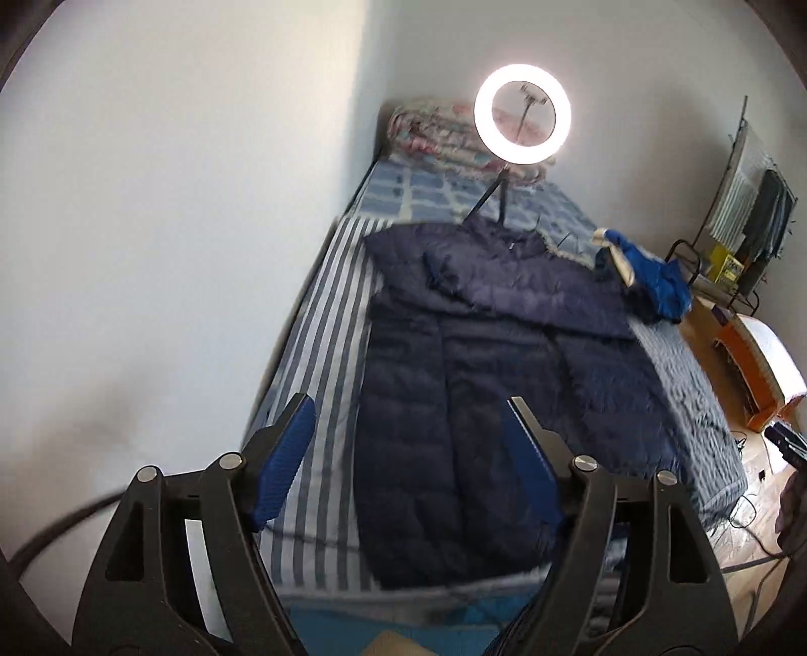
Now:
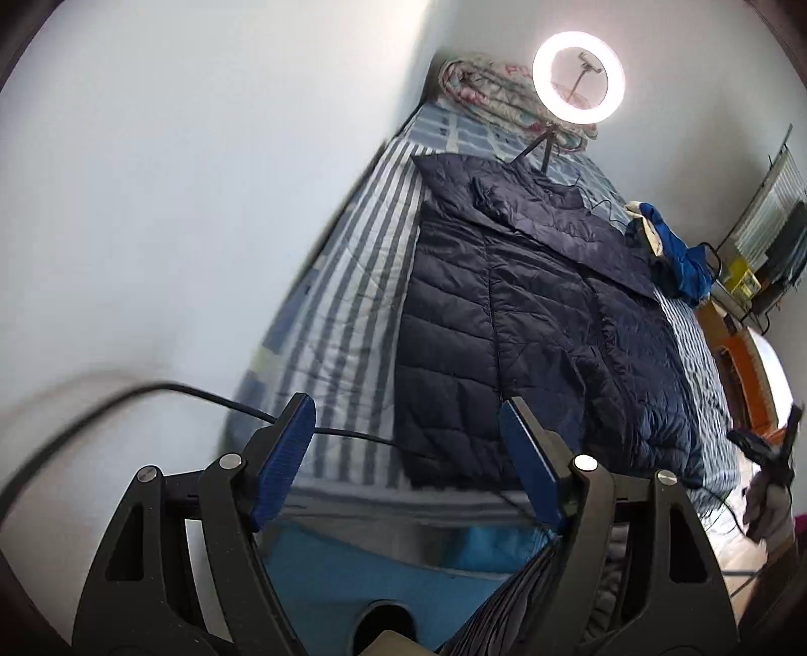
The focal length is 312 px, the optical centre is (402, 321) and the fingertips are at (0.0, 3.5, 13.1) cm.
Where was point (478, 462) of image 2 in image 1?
[442, 563]
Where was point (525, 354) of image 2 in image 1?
[485, 450]
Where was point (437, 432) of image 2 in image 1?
[400, 544]
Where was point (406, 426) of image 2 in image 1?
[370, 541]
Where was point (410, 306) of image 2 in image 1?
[364, 423]
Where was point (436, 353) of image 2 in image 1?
[392, 469]
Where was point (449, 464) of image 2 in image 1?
[415, 569]
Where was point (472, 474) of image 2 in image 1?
[438, 574]
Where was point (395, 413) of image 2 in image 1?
[359, 528]
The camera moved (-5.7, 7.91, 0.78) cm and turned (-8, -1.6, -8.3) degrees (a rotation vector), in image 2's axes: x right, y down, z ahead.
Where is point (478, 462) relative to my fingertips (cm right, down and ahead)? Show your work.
Match in image 1: (442, 563)
Lens distortion: too large to triangulate
Estimated depth ≈ 26.4 cm
Right of the camera ≈ 7.1 cm
Down from the camera ≈ 13.2 cm
Offset = (right, down, depth) - fingertips = (7.1, 13.2, 26.4) - (0.0, 3.5, 13.1) = (7.1, 9.7, 13.3) cm
Between the fingers? no
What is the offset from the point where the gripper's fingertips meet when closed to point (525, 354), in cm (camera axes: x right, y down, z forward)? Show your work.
Match in image 1: (485, 450)
Lens distortion: too large to triangulate
Estimated depth ≈ 34.1 cm
Right of the camera ≈ 14.2 cm
Down from the camera ≈ 3.8 cm
Offset = (right, down, depth) - fingertips = (14.2, 3.8, 34.1) - (0.0, 3.5, 13.1) = (14.2, 0.3, 21.0) cm
Between the fingers? no
